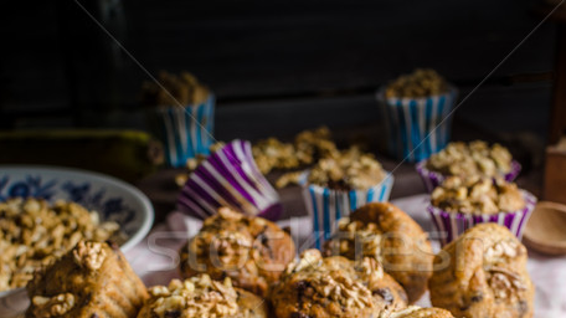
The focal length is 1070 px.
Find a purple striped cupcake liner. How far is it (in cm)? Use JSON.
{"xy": [469, 220], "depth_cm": 66.7}
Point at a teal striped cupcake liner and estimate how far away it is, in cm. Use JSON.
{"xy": [339, 204], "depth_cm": 71.7}
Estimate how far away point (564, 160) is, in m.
0.746
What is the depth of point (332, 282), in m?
0.571
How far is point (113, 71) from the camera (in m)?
0.885
